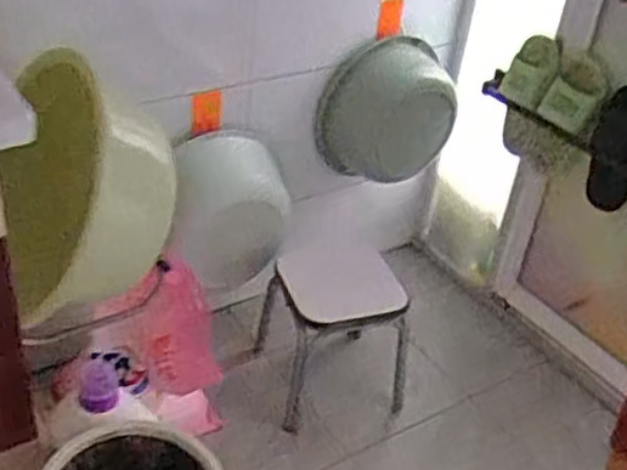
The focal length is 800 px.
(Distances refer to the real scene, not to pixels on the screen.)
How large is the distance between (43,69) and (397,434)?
927 millimetres

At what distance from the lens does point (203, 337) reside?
1.359 meters

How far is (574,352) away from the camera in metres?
1.689

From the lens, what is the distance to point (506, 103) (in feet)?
5.252

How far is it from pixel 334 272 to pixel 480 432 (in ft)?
1.474

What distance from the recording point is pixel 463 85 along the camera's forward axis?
166.1 cm

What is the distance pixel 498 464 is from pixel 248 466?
469 mm

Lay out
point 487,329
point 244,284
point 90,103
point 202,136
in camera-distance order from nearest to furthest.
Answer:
point 90,103, point 202,136, point 244,284, point 487,329

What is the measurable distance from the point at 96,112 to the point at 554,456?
1040mm

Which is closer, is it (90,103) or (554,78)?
(90,103)

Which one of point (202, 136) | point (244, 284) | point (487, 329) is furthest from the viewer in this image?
point (487, 329)

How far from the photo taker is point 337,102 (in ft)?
5.037

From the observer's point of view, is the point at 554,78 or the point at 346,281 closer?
the point at 554,78

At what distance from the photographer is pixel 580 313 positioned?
166.4 centimetres

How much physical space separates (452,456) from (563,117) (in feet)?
2.168

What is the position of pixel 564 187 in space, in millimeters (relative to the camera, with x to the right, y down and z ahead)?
(482, -91, 1569)

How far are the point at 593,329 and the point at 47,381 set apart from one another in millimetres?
1077

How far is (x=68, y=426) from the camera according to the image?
1115 millimetres

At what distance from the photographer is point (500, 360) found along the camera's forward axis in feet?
5.653

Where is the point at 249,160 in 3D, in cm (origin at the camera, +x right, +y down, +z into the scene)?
(-11.8, -13.7, 148.3)

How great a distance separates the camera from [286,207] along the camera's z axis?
1598 millimetres

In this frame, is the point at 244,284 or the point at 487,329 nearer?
the point at 244,284

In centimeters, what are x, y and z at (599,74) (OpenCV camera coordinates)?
(50.5, -28.4, 144.6)
